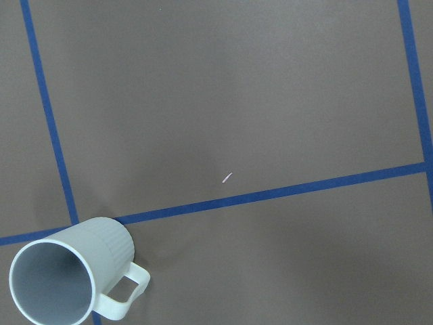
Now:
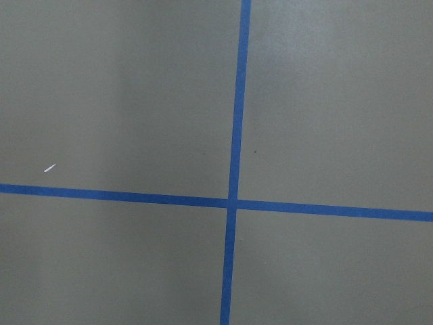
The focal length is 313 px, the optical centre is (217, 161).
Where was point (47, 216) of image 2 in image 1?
[236, 225]
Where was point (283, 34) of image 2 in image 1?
out of view
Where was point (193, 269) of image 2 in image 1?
[403, 242]
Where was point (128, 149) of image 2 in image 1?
[303, 137]
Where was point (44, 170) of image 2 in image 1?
[222, 181]
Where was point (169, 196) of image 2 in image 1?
[359, 174]
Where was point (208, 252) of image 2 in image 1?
[415, 222]
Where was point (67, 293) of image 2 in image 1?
[275, 296]
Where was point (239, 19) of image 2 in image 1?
out of view
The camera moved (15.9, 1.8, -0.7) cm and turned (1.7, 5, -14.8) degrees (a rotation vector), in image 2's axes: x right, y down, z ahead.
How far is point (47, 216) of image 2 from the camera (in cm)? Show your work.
In image 1: (236, 225)
Lens distortion: small
With the camera's turn undone = (236, 225) rotated by (-1.7, -5, 14.8) degrees = (191, 234)
Shift in x = 191 - 47 = 144 px
Pixels from centre = 191 - 217 = -26 px
Depth = (focal length * move right - pixels from centre * move ahead) / shift = (313 * 15.9 - (-26) * (-0.7)) / 144 = (4976.7 - 18.2) / 144 = 4958.5 / 144 = 34.4 cm
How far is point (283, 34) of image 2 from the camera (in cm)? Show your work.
In image 1: out of view, so can't triangulate
Depth by eye ~ 32.8 cm
